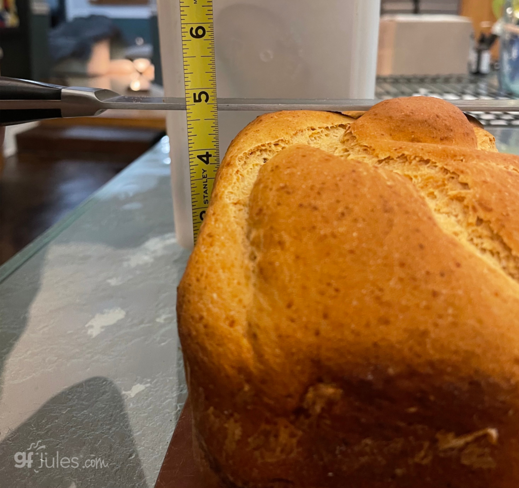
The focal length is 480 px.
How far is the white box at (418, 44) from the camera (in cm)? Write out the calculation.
Endpoints: (378, 44), (469, 44)
Real size ≈ 11.2 cm
Size in the image = 469 − 378 = 91 px
Depth = focal length × real size ÷ size in the image = 480 × 11.2 ÷ 91 = 59.1 cm
